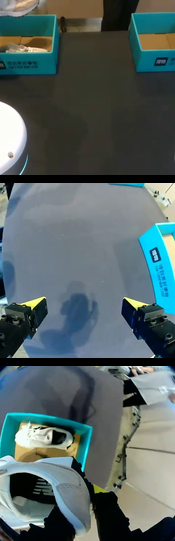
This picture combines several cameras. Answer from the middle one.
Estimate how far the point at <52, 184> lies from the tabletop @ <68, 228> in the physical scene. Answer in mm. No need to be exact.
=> 359
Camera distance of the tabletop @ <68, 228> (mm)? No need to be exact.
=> 417
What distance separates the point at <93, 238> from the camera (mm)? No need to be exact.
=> 420
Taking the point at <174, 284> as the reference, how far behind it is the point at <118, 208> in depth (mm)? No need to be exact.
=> 175
